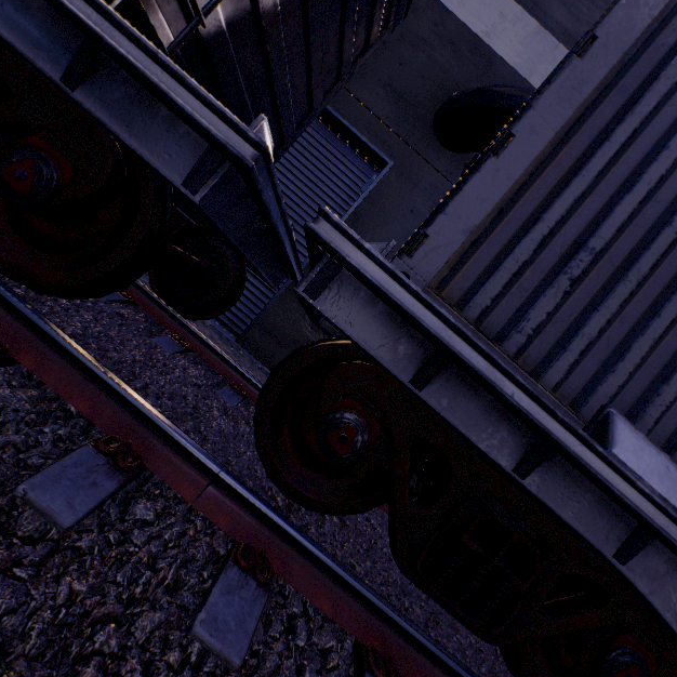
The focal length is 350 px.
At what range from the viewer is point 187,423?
2320 mm

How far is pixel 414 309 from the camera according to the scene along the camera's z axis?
1.63 metres

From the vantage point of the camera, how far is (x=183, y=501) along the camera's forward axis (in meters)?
1.65

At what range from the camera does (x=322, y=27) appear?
10.8 feet

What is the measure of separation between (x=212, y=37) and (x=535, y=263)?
2599 millimetres

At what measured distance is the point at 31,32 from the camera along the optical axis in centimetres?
156

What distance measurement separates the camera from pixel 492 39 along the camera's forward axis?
6.77m

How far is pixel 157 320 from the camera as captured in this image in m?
3.65

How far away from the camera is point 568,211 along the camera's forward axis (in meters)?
1.88

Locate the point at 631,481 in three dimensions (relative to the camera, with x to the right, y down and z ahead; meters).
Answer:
(1.41, 0.69, 1.66)

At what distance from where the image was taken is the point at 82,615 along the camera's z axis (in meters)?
1.04

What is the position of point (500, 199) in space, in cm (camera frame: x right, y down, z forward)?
(85, -73, 181)

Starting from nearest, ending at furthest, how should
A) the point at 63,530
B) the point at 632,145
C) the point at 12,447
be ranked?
the point at 63,530 → the point at 12,447 → the point at 632,145

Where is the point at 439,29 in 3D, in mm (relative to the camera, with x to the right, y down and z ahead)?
(1955, -5976, 6725)

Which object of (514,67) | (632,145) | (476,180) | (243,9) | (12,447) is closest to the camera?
(12,447)

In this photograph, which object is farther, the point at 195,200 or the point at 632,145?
the point at 632,145

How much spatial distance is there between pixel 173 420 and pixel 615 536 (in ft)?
8.50

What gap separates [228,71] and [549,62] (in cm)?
729

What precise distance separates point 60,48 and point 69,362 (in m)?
1.43

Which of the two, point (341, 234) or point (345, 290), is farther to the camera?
point (345, 290)

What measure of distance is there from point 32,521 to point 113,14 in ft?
6.47

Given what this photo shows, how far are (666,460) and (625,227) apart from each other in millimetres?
1277

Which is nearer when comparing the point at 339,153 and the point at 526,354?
the point at 526,354
